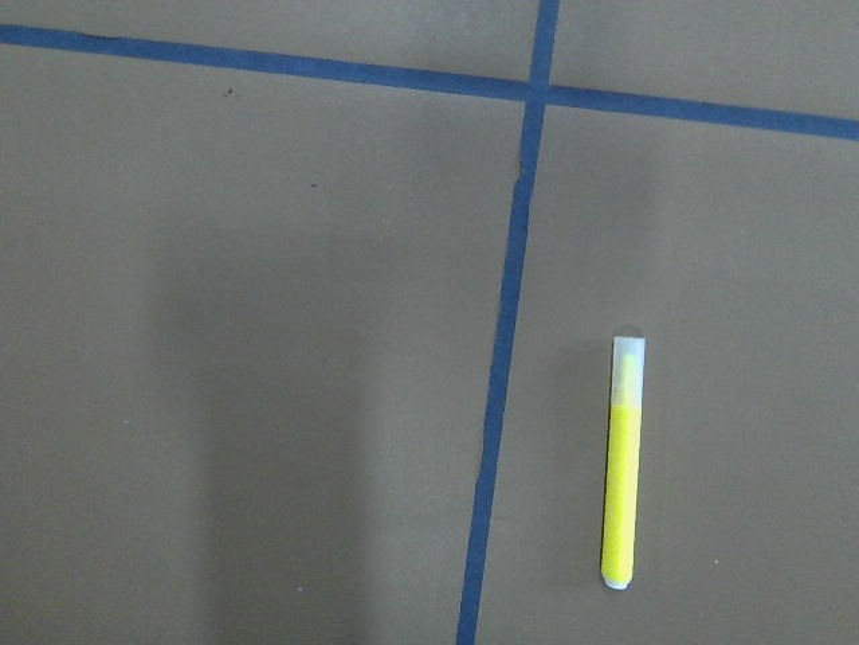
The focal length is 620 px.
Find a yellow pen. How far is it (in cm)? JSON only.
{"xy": [623, 460], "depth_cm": 32.9}
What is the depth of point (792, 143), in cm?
32.1
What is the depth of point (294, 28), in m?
0.322
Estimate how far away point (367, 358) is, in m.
0.332
